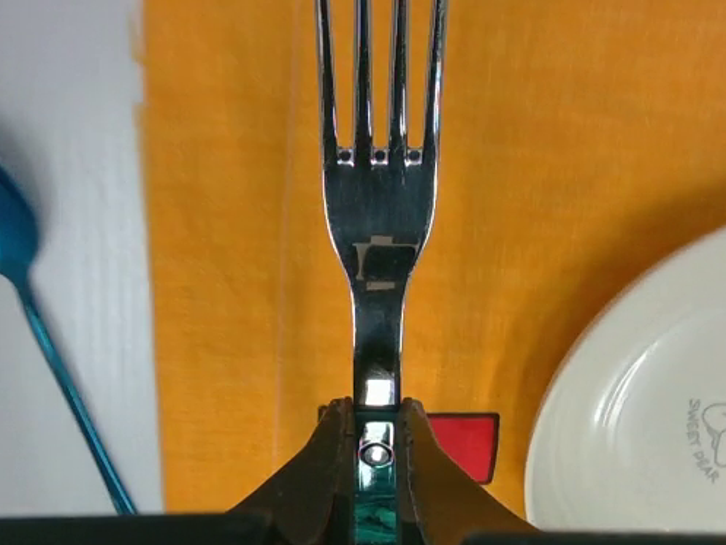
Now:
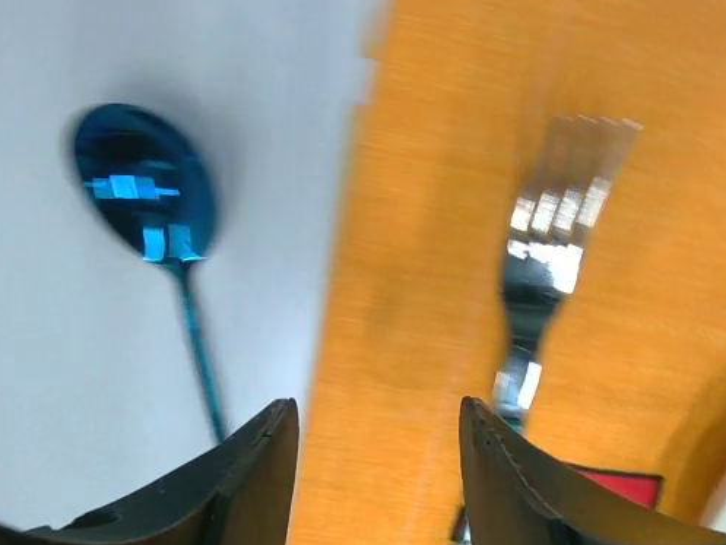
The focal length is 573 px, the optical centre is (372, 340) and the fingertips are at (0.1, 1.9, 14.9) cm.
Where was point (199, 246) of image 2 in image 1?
[22, 248]
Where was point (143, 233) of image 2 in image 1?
out of view
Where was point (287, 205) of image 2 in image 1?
[98, 202]
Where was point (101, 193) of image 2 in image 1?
out of view
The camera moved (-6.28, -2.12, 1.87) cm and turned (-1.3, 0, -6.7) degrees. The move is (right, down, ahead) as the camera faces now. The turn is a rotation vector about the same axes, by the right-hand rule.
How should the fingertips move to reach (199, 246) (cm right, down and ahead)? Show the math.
In image 1: (22, 248)
Lens distortion: small
Corrected for the turn = (22, 248) rotated by (1.3, 0, 6.7) degrees = (34, 194)
Parallax in x = 34 - 199 = -165 px
Pixels from centre = 34 - 372 = -338 px
Depth = (focal length * move right - pixels from centre * move ahead) / parallax = (573 * (-6.28) - (-338) * 1.87) / (-165) = (-3598.44 - (-632.06)) / (-165) = -2966.38 / (-165) = 18.0 cm
Right of the camera = (x - centre x) * depth / focal length = (199 - 372) * 18.0 / 573 = -5.4 cm
Down from the camera = (y - centre y) * depth / focal length = (246 - 340) * 18.0 / 573 = -3.0 cm
From the fingertips = (right, down, depth) - fingertips = (-5.4, -3.0, 18.0) - (0.1, 1.9, 14.9) = (-5.5, -4.9, 3.1) cm
Between the fingers? no
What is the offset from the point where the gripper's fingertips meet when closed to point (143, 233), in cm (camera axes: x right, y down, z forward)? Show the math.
In image 1: out of view, so can't triangulate
Estimated depth: about 16.8 cm
Right of the camera = (x - centre x) * depth / focal length = (143 - 372) * 16.8 / 573 = -6.7 cm
Down from the camera = (y - centre y) * depth / focal length = (233 - 340) * 16.8 / 573 = -3.1 cm
From the fingertips = (right, down, depth) - fingertips = (-6.7, -3.1, 16.8) - (0.1, 1.9, 14.9) = (-6.8, -5.0, 1.9) cm
Between the fingers? no
